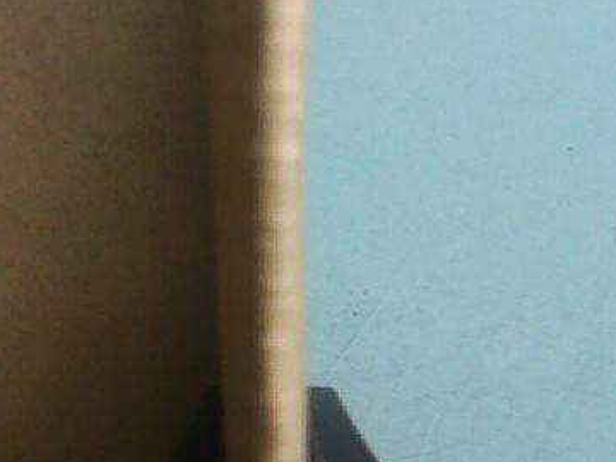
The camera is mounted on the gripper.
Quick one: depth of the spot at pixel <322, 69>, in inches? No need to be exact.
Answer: 13
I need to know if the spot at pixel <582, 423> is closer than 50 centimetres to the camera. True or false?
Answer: True.
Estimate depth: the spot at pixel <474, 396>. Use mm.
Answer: 335
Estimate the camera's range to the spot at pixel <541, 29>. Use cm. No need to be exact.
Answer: 37
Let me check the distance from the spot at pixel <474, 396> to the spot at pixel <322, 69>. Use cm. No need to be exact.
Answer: 14
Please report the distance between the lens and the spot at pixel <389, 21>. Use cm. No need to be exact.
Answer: 35
